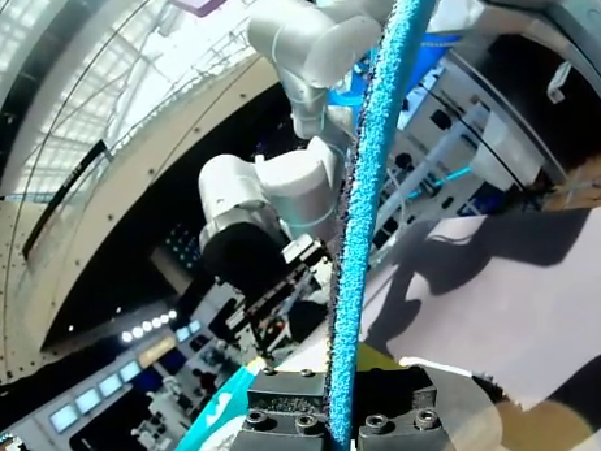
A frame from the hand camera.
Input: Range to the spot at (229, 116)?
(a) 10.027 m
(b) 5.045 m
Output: (b) 5.045 m
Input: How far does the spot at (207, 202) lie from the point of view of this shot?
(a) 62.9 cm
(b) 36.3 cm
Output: (b) 36.3 cm
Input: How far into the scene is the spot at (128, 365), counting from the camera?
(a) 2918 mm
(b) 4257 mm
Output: (b) 4257 mm
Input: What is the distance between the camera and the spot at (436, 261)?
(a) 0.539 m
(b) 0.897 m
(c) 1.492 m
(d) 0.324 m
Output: (a) 0.539 m
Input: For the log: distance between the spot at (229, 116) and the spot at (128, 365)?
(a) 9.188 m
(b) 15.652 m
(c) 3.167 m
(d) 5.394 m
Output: (d) 5.394 m
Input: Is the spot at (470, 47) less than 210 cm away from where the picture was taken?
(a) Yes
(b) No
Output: (a) Yes
